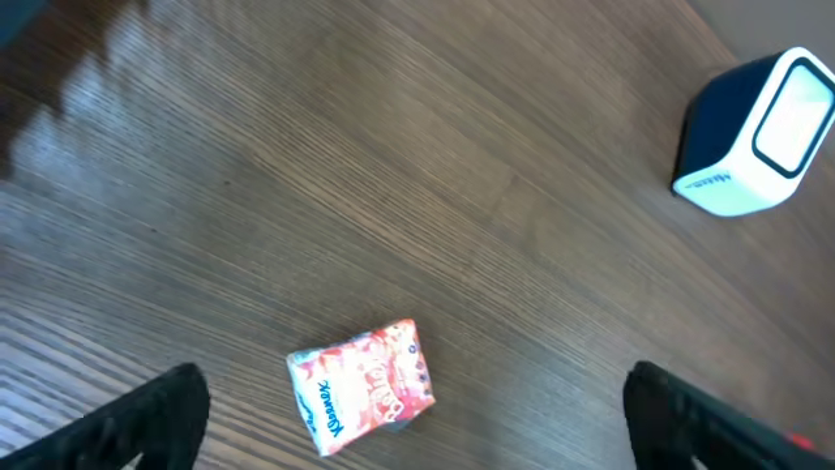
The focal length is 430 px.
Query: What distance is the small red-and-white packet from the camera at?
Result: 8.9 inches
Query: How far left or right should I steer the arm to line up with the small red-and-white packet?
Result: 1.2 inches to the left
